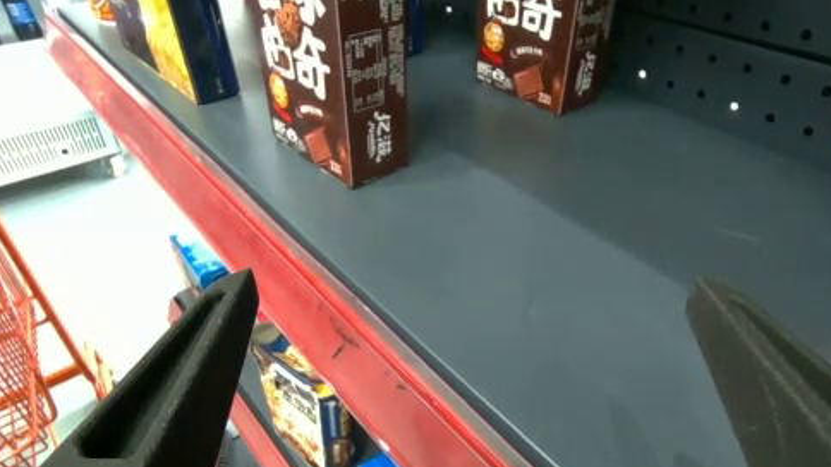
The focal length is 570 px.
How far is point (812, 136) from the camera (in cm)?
36.3
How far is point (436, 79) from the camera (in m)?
0.47
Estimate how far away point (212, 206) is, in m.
0.37
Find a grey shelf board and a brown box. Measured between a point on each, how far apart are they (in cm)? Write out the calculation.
Grey shelf board: at (526, 249), depth ~ 30.2 cm
Brown box: at (545, 35), depth ~ 39.7 cm
Offset in the image plane ~ 16.3 cm
Depth offset = 39.7 - 30.2 = 9.5 cm
Straight-line distance = sqrt(offset in the image plane**2 + depth offset**2) = sqrt(16.3**2 + 9.5**2) = 18.9 cm
